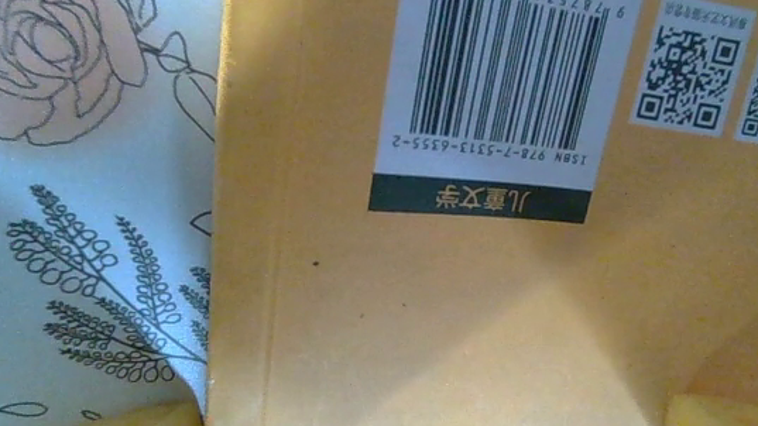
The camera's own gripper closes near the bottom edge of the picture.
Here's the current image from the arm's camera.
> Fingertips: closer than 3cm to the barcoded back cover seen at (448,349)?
Yes.
